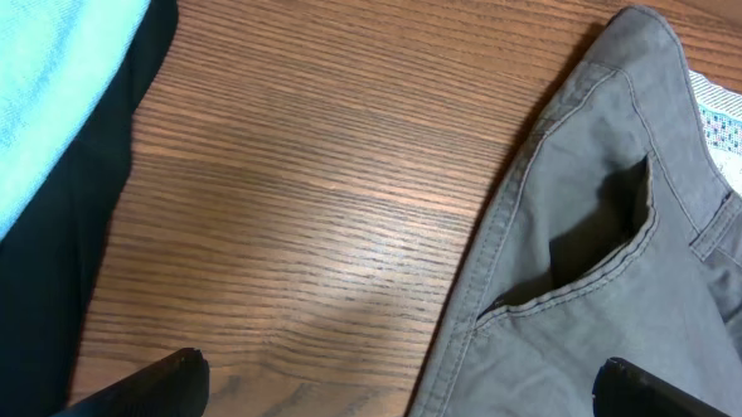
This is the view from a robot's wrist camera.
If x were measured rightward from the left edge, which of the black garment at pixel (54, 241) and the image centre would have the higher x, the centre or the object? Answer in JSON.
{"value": "the centre"}

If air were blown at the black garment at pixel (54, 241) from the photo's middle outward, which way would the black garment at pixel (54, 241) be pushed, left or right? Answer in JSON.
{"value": "left"}

